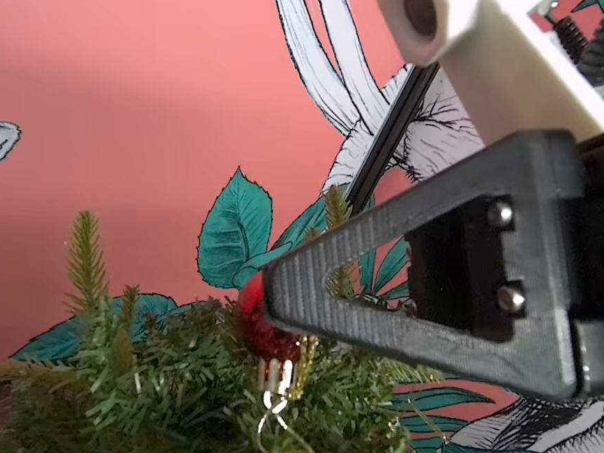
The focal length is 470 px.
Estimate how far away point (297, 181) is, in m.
0.795
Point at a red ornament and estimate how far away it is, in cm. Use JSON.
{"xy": [270, 343], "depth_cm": 13.1}
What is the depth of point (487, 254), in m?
0.122
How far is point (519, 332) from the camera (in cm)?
11.5
